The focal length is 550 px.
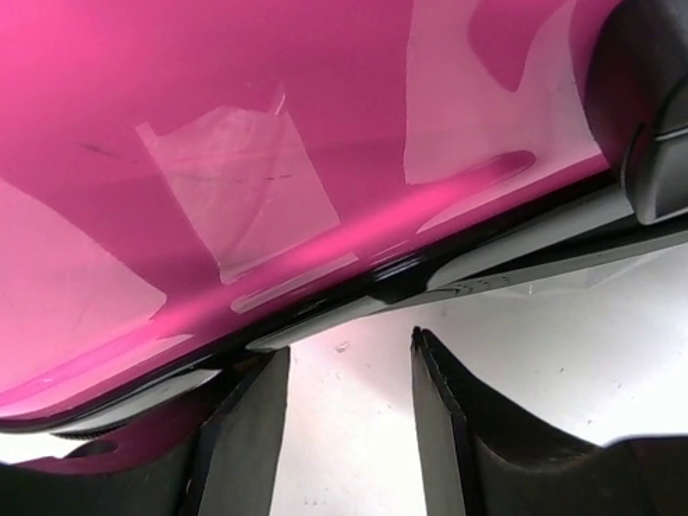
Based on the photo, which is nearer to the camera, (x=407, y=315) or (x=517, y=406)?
(x=517, y=406)

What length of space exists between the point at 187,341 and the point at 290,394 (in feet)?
0.526

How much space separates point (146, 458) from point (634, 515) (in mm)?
57

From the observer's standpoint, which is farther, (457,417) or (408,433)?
(408,433)

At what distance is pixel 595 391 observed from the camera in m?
0.200

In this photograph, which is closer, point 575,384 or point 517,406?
point 517,406

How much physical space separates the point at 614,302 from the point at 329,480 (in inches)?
5.45

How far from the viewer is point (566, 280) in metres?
0.213

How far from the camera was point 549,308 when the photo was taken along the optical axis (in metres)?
0.214

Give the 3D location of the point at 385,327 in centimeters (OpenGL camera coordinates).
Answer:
(1.8, -3.1, -24.1)

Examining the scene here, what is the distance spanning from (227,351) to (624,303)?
6.31 inches

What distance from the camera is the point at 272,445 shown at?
0.402 ft

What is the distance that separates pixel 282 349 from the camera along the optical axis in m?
0.134

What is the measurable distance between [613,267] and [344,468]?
0.137 metres

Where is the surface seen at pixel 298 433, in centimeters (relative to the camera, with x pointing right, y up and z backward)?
(-2.0, -7.9, -24.6)

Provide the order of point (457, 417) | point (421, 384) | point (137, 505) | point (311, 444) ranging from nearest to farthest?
1. point (137, 505)
2. point (457, 417)
3. point (421, 384)
4. point (311, 444)

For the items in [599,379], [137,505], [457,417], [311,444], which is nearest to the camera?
[137,505]

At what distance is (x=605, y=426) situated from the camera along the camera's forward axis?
0.196 metres

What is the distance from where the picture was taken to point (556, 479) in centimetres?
4.1

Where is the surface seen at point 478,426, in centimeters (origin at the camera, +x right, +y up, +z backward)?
(2.0, -2.5, -8.1)

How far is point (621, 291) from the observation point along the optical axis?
0.671 feet

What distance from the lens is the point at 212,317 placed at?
0.095m

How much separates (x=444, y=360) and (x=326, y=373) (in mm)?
138
